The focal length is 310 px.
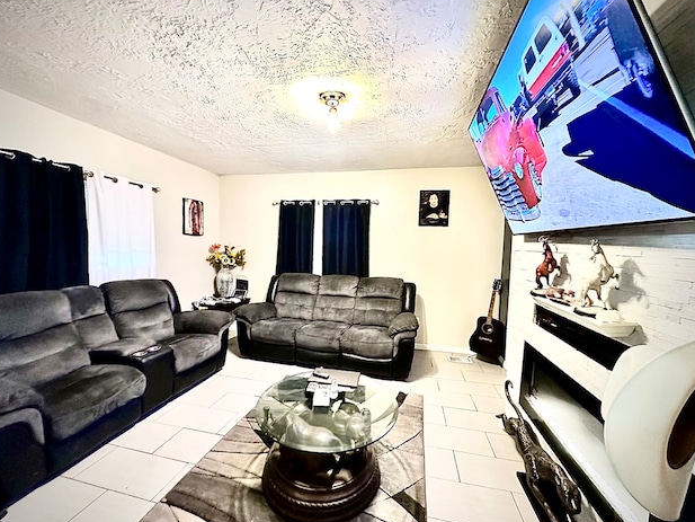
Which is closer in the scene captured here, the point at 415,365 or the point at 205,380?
the point at 205,380

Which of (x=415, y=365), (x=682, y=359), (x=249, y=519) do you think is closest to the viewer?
(x=682, y=359)

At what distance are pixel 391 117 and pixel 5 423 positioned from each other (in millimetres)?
2923

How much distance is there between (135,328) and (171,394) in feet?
2.21

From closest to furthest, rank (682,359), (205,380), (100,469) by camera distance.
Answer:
1. (682,359)
2. (100,469)
3. (205,380)

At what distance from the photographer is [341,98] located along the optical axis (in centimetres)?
207

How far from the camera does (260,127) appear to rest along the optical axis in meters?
2.64

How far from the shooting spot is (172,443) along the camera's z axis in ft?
6.71

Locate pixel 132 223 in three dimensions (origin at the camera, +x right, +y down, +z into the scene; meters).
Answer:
(-2.20, -0.38, 3.08)

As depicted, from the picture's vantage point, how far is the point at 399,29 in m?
1.43

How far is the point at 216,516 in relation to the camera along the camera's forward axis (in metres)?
1.51

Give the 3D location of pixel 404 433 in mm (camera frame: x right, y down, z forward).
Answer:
(422, 1273, 2255)

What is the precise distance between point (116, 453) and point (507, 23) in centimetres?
323

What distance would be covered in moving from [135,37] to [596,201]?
2.29 metres

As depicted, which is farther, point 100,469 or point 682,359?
point 100,469

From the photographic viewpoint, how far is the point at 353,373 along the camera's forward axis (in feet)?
7.70

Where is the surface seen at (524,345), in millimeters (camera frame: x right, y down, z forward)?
(1456, 696, 2535)

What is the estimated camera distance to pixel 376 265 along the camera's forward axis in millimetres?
4248

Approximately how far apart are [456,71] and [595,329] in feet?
4.95

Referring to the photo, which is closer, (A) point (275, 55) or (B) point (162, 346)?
(A) point (275, 55)

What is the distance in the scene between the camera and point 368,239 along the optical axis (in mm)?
4213

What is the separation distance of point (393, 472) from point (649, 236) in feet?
5.80

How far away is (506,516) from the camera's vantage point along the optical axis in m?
1.59
